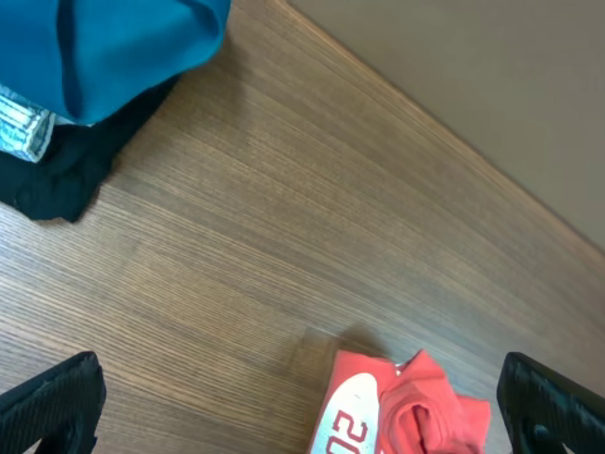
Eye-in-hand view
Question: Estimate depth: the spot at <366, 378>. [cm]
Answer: The depth is 34.1 centimeters.

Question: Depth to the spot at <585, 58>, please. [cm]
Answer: The camera is 33.7 centimeters from the spot at <585, 58>.

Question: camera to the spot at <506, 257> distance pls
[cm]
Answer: 50.2 centimeters or so.

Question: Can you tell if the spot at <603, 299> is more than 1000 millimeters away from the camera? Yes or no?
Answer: no

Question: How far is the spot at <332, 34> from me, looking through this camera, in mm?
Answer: The spot at <332, 34> sits about 427 millimeters away.

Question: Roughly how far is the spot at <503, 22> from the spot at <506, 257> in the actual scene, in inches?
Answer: Close to 11.0 inches.

